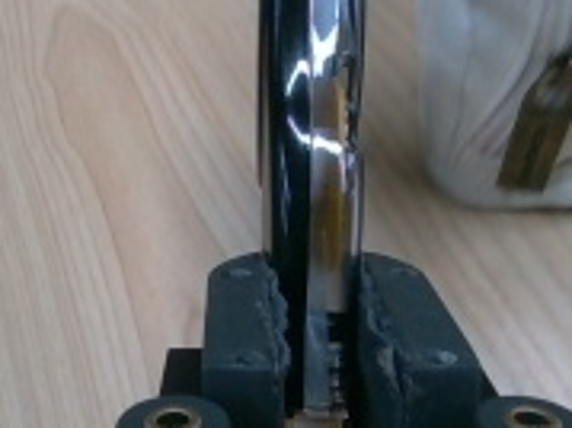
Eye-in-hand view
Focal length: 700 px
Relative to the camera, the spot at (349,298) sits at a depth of 3.7 inches.
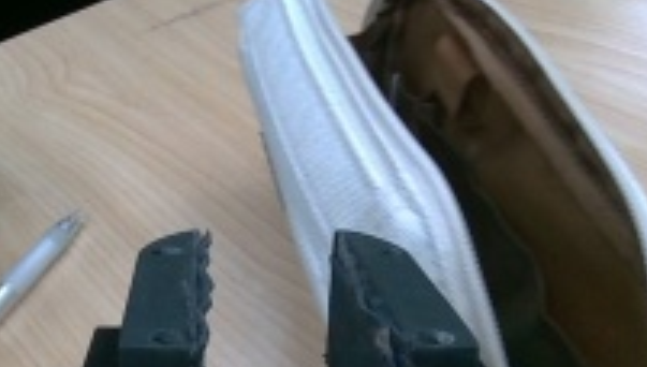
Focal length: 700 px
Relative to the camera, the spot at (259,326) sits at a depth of 10.4 inches.
